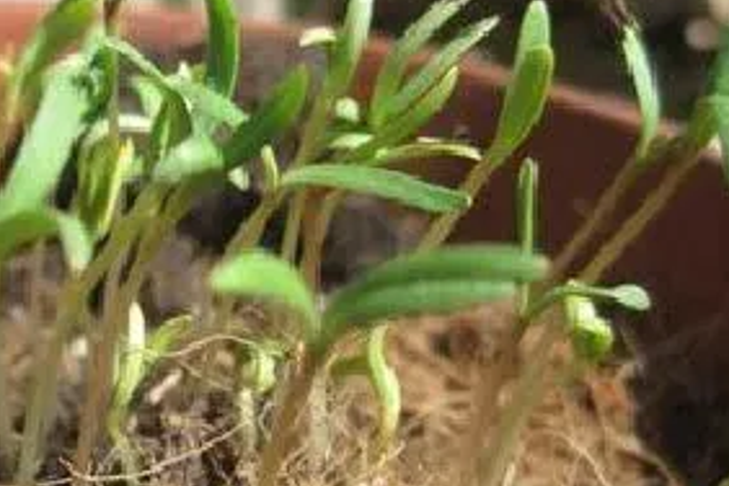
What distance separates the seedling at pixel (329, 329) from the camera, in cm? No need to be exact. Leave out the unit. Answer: 17
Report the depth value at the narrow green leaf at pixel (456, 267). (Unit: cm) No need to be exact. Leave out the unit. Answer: 16
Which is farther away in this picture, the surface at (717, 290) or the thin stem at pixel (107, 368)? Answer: surface at (717, 290)
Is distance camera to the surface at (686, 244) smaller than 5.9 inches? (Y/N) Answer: N
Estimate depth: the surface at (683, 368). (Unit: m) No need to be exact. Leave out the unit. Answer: 0.24
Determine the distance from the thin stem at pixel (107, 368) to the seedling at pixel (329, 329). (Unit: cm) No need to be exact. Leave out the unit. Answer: 3
